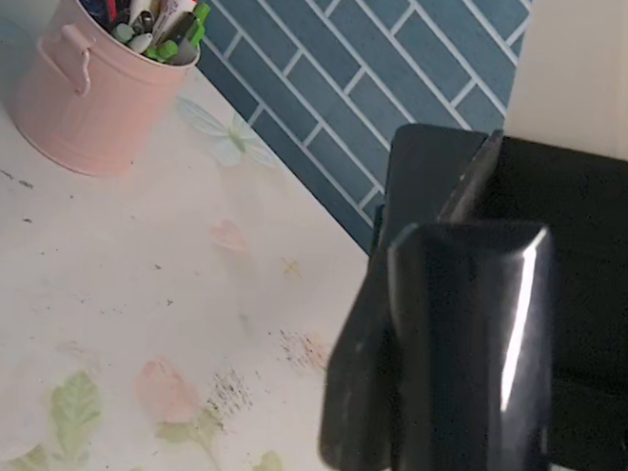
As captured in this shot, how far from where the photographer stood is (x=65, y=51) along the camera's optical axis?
0.50 meters

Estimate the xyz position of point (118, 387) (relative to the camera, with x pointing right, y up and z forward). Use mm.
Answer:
(-121, -96, 456)

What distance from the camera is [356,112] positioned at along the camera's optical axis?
28.70 inches

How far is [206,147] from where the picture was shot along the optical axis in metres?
0.67

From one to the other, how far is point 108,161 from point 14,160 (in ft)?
0.20

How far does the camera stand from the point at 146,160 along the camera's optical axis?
1.992 feet

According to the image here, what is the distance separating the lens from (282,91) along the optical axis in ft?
2.50

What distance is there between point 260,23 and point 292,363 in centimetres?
37.3

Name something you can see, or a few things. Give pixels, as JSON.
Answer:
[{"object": "dark lipstick", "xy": [465, 434]}]

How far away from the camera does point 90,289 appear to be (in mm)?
493

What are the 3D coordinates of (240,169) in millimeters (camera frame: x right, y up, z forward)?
(-65, 57, 682)

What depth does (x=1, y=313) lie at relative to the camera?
44.7 cm

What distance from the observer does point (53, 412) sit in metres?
0.42
